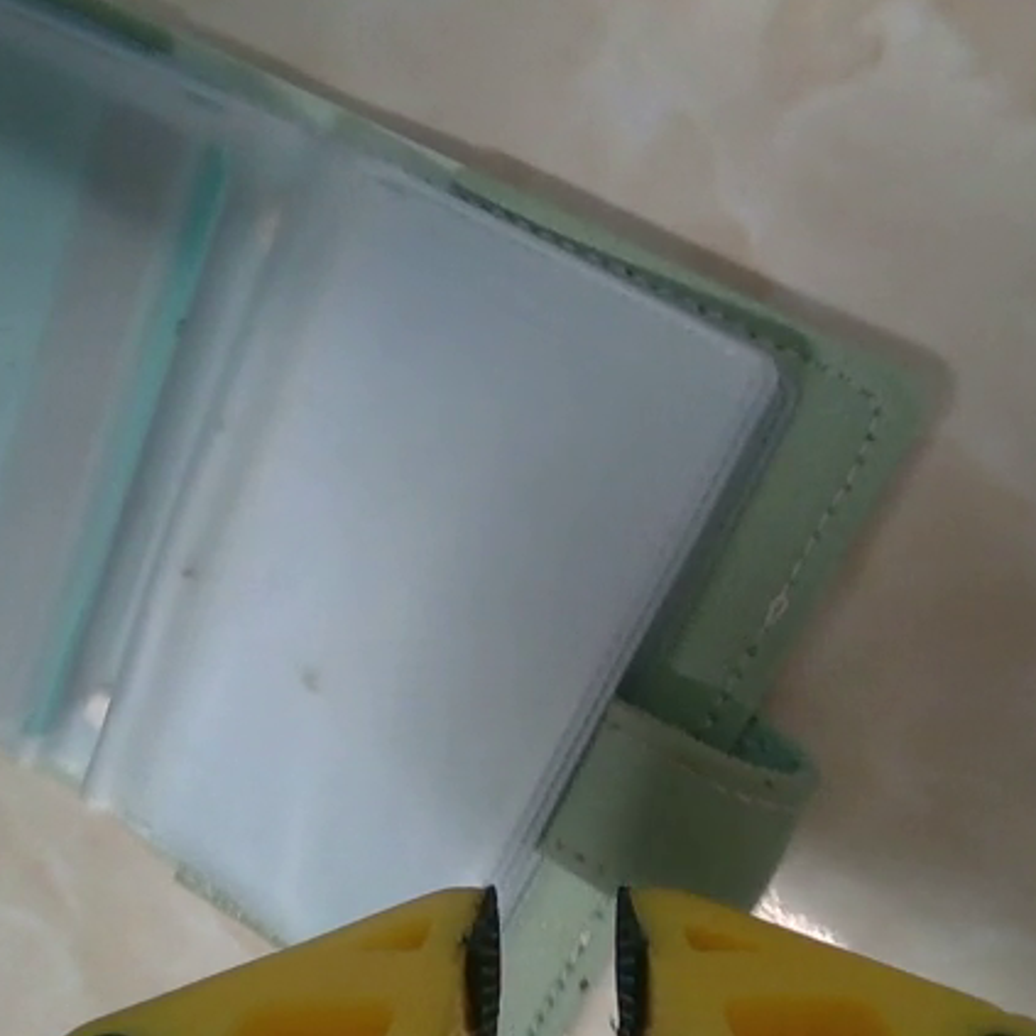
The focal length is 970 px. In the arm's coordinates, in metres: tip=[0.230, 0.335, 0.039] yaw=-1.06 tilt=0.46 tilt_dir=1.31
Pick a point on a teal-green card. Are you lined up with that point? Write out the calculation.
Teal-green card: pixel (162, 366)
Where the gripper would land: (617, 850)
Error right in the picture: about -0.060 m
Error up in the picture: about 0.058 m
Picture right, in the arm's axes = (cos(yaw), sin(yaw)) = (cos(-1.06), sin(-1.06)) = (0.489, -0.872)
Picture up, in the arm's axes = (-sin(yaw), cos(yaw)) = (0.872, 0.489)
Move = error right * picture right + error up * picture up = -0.060 * (0.489, -0.872) + 0.058 * (0.872, 0.489) = (0.021, 0.081) m
Goal = tip + move = (0.230, 0.335) + (0.021, 0.081) = (0.251, 0.416) m
Distance to move = sqrt(0.021^2 + 0.081^2) = 0.084 m
Lined up (within 0.02 m)? 0.084 >= 0.02, so no
